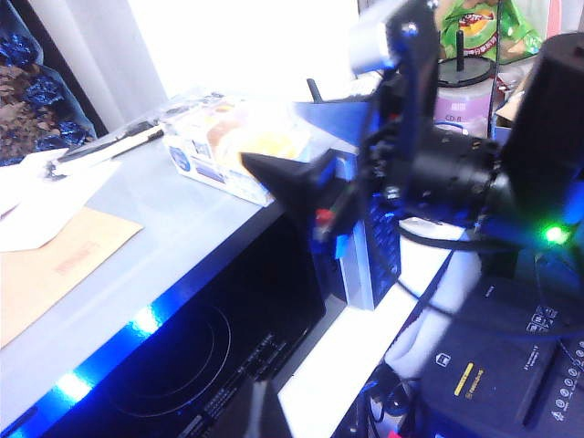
[request] How much reach is still needed along the approach axis to get level with the brown envelope? No need to be exact.
[reply] That'd be 8 in.
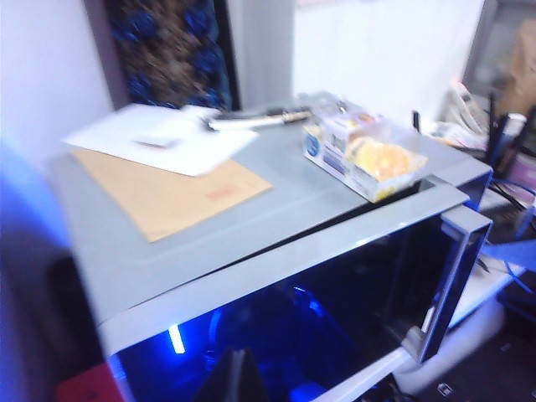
[request] How much reach is still needed along the approach axis to get level with the microwave near (205, 309)? No need to be exact.
[reply] That'd be 6 in.
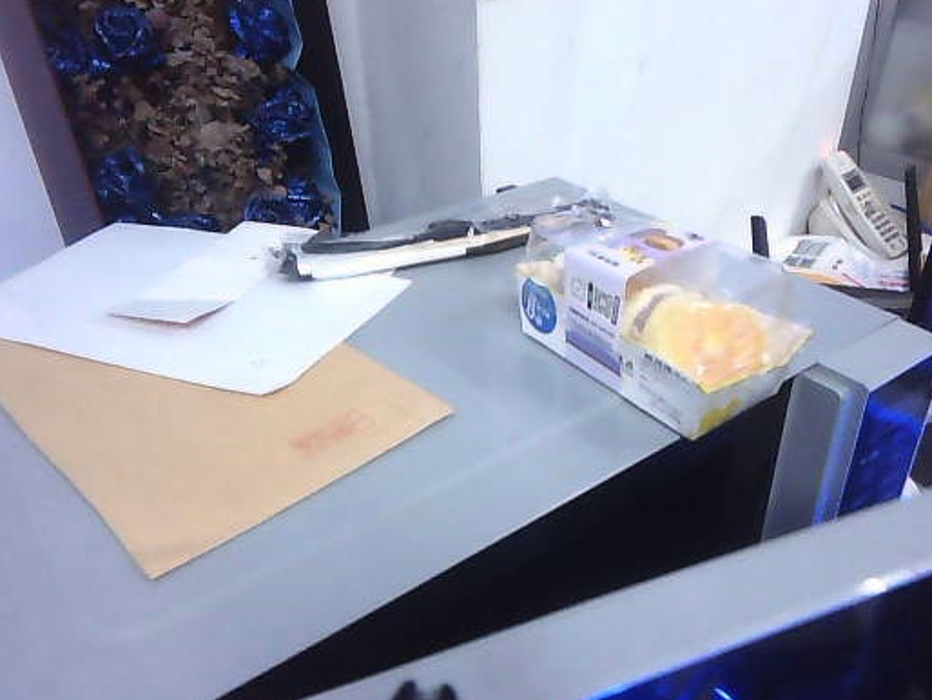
[request] How much reach is still needed along the approach axis to get level with the brown envelope near (184, 465)? No need to be exact.
[reply] That'd be 9 in.
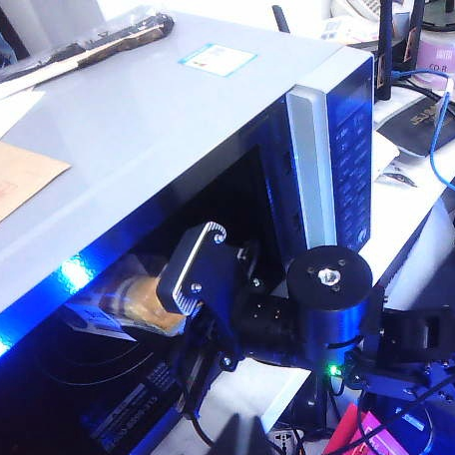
[request] How much reach is still needed along the approach axis to get level with the brown envelope near (9, 174)? No need to be exact.
[reply] That'd be 10 in.
